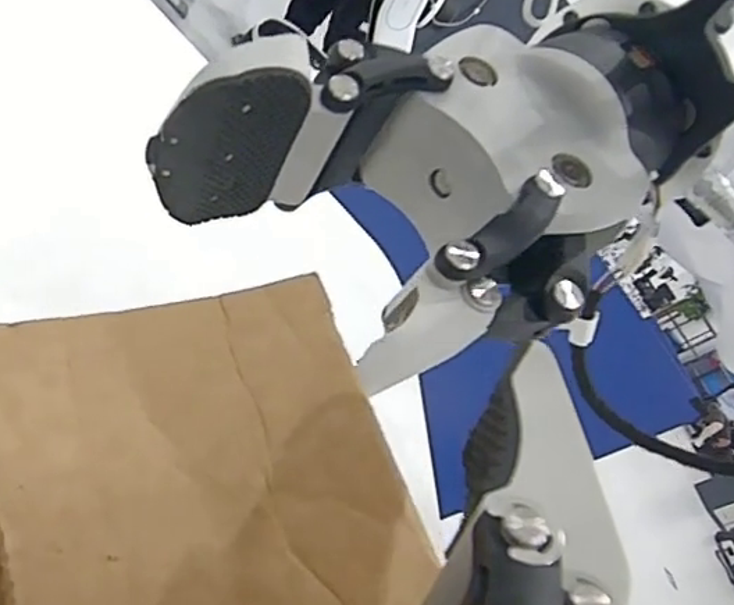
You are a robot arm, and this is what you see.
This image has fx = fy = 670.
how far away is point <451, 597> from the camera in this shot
approx. 8.6 cm
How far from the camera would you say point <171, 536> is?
approx. 11.0 cm
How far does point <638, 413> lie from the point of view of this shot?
approx. 112.6 cm
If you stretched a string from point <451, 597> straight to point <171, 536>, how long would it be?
approx. 4.9 cm
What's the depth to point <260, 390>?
approx. 13.7 cm
